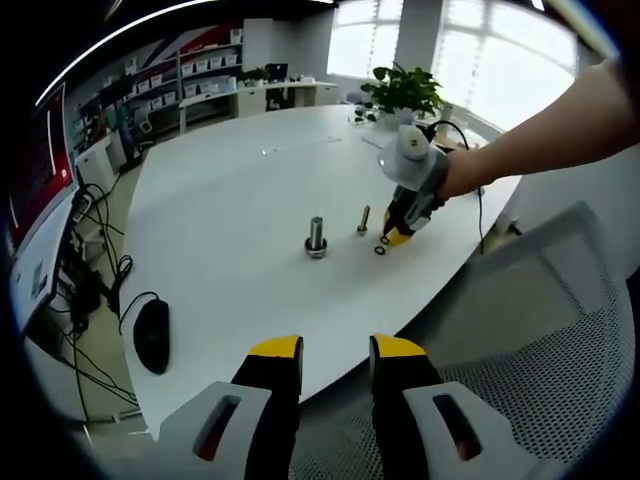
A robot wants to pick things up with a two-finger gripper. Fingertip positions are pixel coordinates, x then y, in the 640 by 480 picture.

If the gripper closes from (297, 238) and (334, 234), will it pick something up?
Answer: Yes

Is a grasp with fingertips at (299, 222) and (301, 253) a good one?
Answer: No

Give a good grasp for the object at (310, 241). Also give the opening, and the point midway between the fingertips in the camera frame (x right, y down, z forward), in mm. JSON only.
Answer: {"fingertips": [[296, 239], [335, 234]], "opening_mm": 60, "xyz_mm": [-26, -9, 314]}

